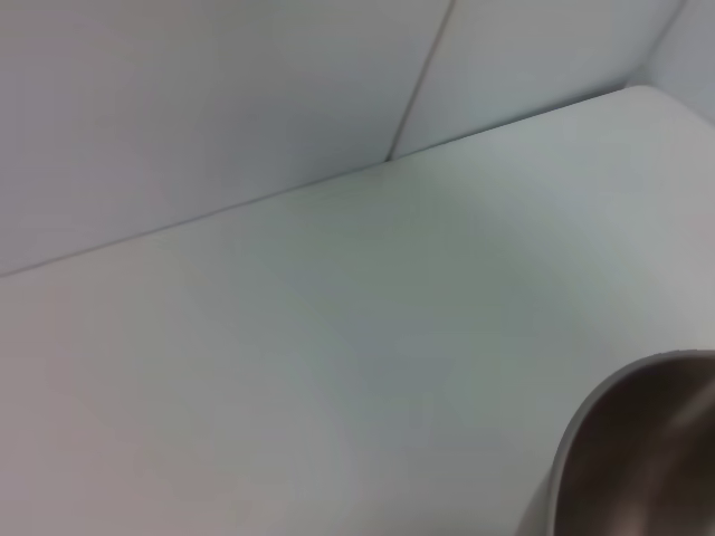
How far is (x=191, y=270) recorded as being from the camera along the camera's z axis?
1.128 ft

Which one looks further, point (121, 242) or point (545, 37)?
point (545, 37)

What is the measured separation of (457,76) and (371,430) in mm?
252

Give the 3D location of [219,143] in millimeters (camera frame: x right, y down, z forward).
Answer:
(-65, -63, 339)

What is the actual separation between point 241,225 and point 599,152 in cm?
33.1

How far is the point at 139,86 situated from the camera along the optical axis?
11.12 inches

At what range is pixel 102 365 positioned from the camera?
0.958 feet

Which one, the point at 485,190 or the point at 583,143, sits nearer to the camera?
the point at 485,190

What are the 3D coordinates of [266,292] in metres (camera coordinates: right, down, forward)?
(-0.043, 0.011, 0.349)

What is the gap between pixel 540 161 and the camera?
0.524 metres

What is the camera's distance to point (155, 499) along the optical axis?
0.259 m

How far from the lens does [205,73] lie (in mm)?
301

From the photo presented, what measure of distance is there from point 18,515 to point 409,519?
0.148 m

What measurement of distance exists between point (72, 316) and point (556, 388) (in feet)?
0.797

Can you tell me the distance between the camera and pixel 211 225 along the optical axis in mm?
370

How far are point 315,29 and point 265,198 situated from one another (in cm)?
10.8

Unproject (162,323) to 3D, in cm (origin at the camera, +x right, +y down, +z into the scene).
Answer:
(-8.7, 2.4, 31.6)

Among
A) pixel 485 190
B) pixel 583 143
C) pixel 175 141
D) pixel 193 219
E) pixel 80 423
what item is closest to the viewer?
pixel 80 423

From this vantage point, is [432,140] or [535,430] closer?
[535,430]

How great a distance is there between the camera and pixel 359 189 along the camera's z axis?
17.03 inches

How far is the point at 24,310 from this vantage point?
0.983ft

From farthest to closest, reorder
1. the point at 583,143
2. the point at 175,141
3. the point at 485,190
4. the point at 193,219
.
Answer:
1. the point at 583,143
2. the point at 485,190
3. the point at 193,219
4. the point at 175,141

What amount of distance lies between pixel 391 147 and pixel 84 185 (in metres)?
0.217
